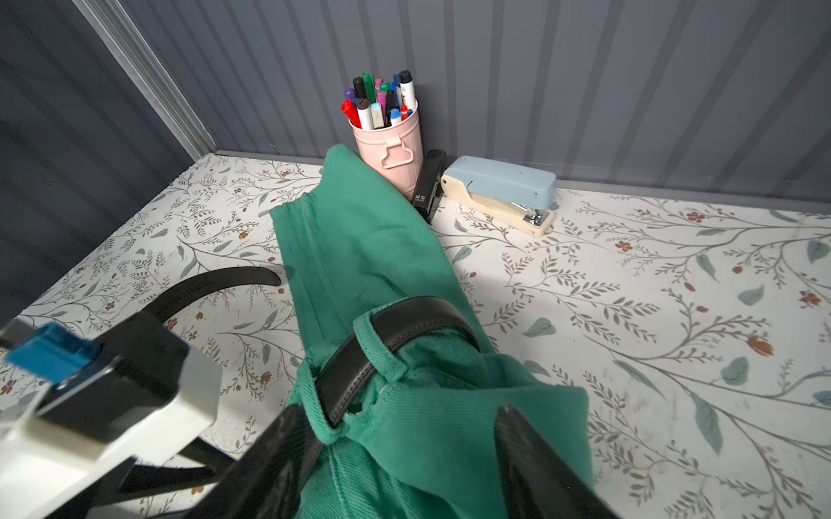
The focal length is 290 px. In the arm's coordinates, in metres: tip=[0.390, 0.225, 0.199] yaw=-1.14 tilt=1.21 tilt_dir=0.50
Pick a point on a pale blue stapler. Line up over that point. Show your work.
Pale blue stapler: at (509, 191)
Going straight down, the gripper lands at: (441, 491)
Error right in the picture ≈ 0.105 m
Error up in the picture ≈ 0.261 m
Picture right, in the arm's axes = (cos(yaw), sin(yaw)) = (cos(-1.14), sin(-1.14)) = (0.418, -0.909)
Picture up, in the arm's axes = (-sin(yaw), cos(yaw)) = (0.909, 0.418)
Move = error right · picture right + error up · picture up = 0.105 · (0.418, -0.909) + 0.261 · (0.909, 0.418) = (0.281, 0.014) m
Goal = tip + move = (0.390, 0.225) + (0.281, 0.014) = (0.671, 0.239) m
Distance to move = √(0.281² + 0.014²) = 0.281 m
Lined up to begin with (within 0.02 m)? 0.281 ≥ 0.02, so no
